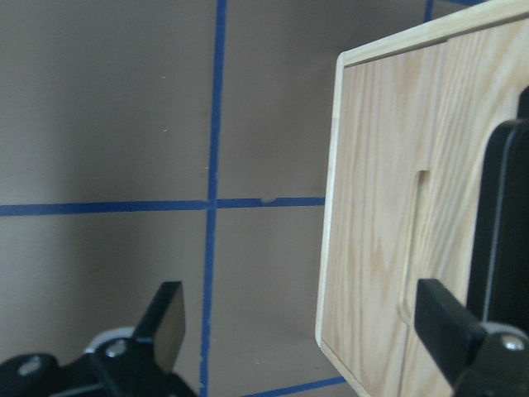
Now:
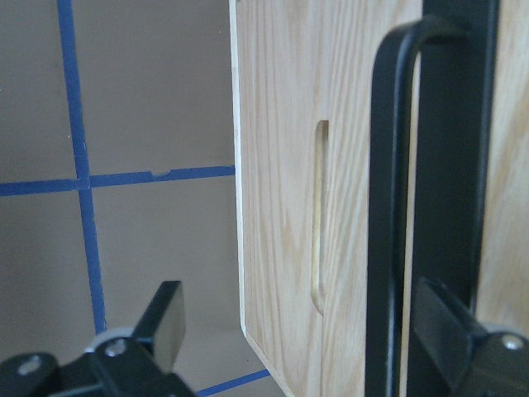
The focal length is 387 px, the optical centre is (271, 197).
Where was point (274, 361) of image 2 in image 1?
[351, 365]
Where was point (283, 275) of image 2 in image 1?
[369, 291]
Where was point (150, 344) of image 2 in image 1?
on the gripper
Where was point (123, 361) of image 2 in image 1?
on the gripper
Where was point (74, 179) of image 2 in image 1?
[206, 200]
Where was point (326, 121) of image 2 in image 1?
[426, 171]
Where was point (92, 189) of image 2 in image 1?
[217, 210]
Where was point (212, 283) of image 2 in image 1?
[297, 295]
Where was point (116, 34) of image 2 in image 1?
[250, 91]
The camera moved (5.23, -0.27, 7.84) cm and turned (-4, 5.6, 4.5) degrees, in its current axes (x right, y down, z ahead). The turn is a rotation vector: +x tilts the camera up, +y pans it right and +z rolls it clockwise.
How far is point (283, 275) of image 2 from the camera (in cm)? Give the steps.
Same point in image 1: (369, 291)
Lens distortion: small
With the camera's turn undone = (369, 291) rotated by (4, -5.6, -4.5) degrees = (334, 255)
Shift in x = 334 - 283 = 51 px
Pixels from centre = 334 - 271 = 63 px
Depth = (focal length * move right - pixels from centre * move ahead) / shift = (387 * 5.23 - 63 * 7.84) / 51 = (2024.01 - 493.92) / 51 = 1530.09 / 51 = 30.0 cm
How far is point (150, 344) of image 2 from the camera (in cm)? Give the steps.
Same point in image 1: it moves with the camera, so can't triangulate
Estimated depth ≈ 10.8 cm
